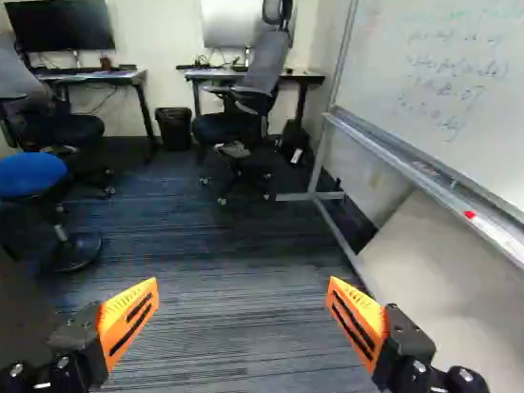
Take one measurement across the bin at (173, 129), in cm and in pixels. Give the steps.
True size ≈ 43.7 cm
Endpoints: (173, 108), (173, 150)
Size in the image = 150 − 108 = 42 px
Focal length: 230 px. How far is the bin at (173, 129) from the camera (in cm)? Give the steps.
Depth = focal length × true size / size in the image = 230 × 43.7 / 42 = 239.3 cm
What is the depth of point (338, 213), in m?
1.625
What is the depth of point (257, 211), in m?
1.708
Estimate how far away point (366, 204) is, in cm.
147.4
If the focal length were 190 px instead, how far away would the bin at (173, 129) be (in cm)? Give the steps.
Depth = focal length × true size / size in the image = 190 × 43.7 / 42 = 197.7 cm
